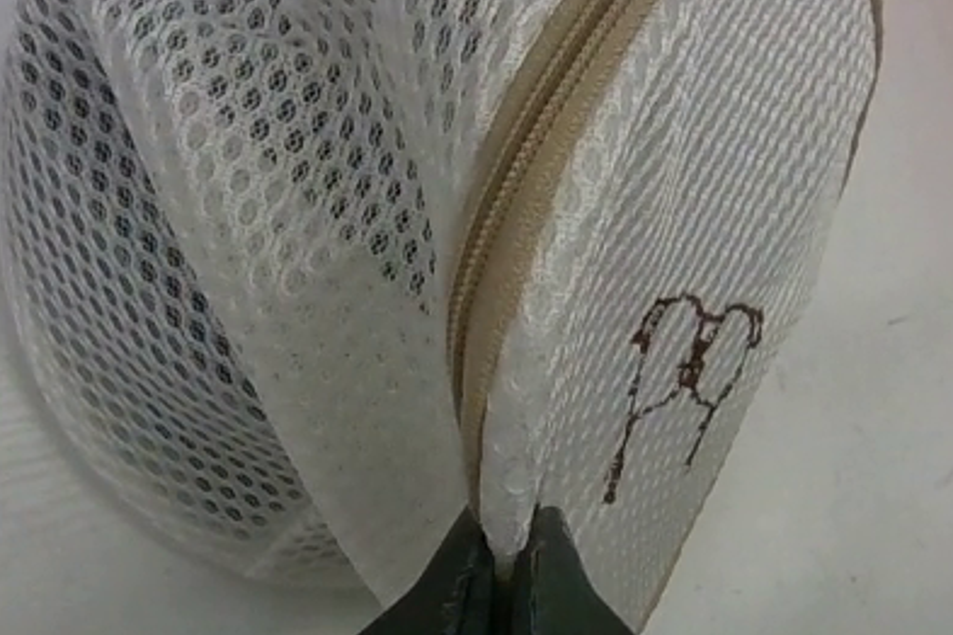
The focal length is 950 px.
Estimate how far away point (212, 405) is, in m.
0.175
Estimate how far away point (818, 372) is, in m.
0.309
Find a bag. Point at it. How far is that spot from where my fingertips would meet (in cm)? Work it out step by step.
Where the fingertips would meet: pixel (528, 517), depth: about 14.8 cm
Bag: pixel (432, 141), depth: about 12.2 cm
Ahead = object depth - fingertip depth = 12.2 - 14.8 = -2.6 cm
Right of the fingertips: about -1.1 cm
Down from the fingertips: about -5.3 cm
Total distance = sqrt(ahead^2 + right^2 + down^2) = sqrt((-2.6)^2 + (-1.1)^2 + (-5.3)^2) = 6.0 cm
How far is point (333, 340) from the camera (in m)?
0.148
